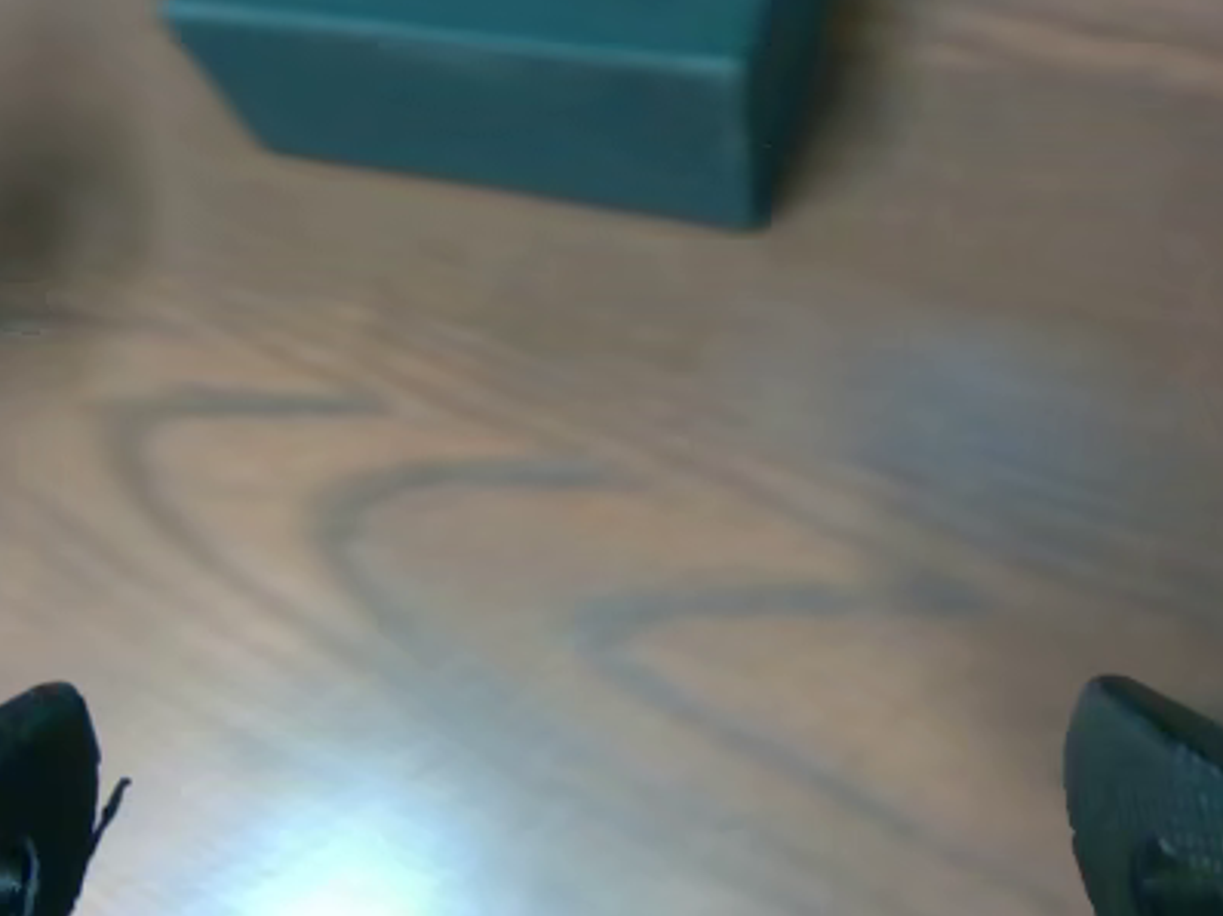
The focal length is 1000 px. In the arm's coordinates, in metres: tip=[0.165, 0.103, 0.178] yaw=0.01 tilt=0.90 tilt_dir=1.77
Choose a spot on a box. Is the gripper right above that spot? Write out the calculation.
Box: at (483, 32)
Going straight down, the gripper lands at: (735, 833)
Gap right in the picture ~ -0.052 m
Gap up in the picture ~ 0.211 m
Picture right, in the arm's axes = (cos(yaw), sin(yaw)) = (cos(0.01), sin(0.01)) = (1.000, 0.010)
Picture up, in the arm's axes = (-sin(yaw), cos(yaw)) = (-0.010, 1.000)
Move = gap right * picture right + gap up * picture up = -0.052 * (1.000, 0.010) + 0.211 * (-0.010, 1.000) = (-0.054, 0.210) m
Target = tip + move = (0.165, 0.103) + (-0.054, 0.210) = (0.111, 0.313) m
Distance to move = sqrt((-0.054)**2 + 0.210**2) = 0.217 m
Lined up (within 0.02 m)? 0.217 >= 0.02, so no
